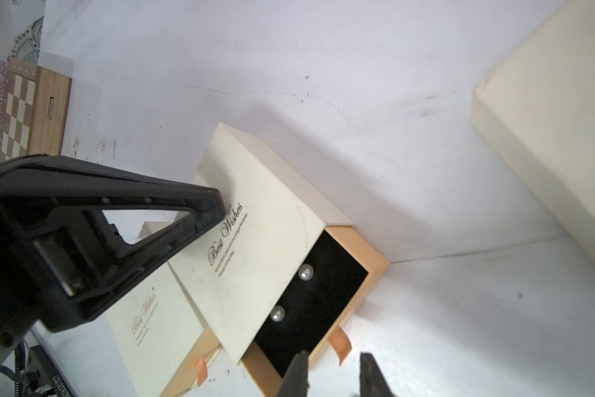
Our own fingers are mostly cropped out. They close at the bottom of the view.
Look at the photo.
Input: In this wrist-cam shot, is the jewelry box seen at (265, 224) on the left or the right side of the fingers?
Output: Left
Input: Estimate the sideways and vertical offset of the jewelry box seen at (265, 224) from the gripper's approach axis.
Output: Left 1.4 inches, then up 1.1 inches
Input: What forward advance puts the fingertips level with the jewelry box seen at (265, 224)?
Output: 2.3 inches
